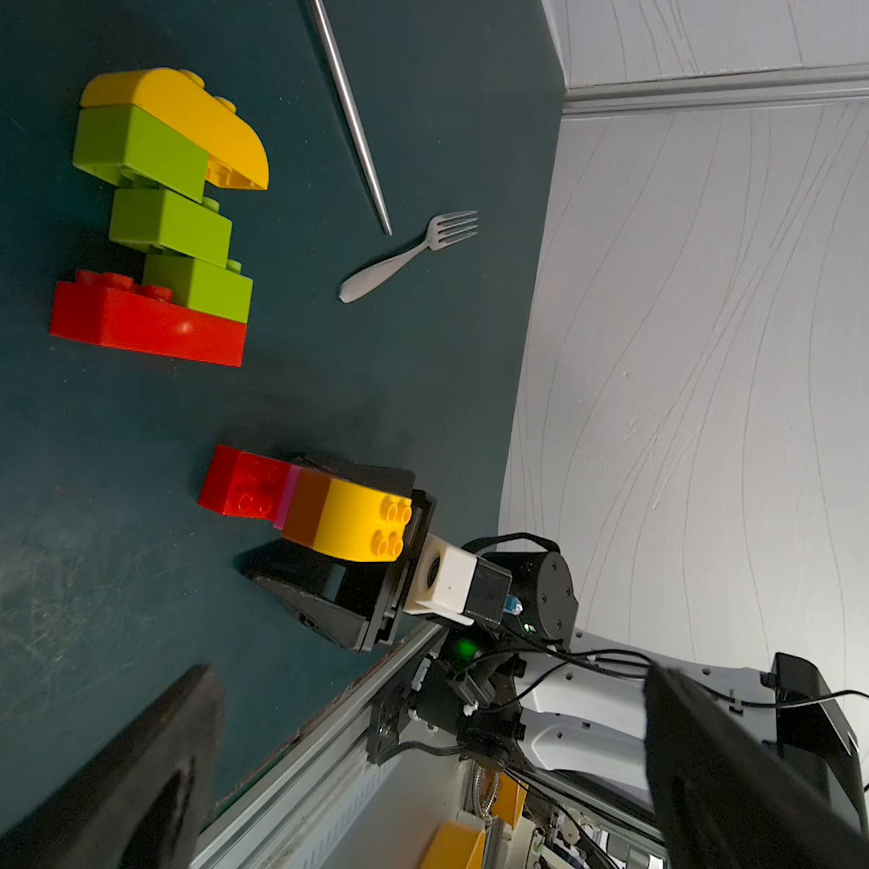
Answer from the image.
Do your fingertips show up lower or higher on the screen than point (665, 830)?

Higher.

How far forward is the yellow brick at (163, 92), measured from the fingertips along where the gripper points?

~14.2 cm.

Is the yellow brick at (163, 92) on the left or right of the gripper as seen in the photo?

Left.

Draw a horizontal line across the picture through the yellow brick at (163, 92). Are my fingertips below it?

Yes.

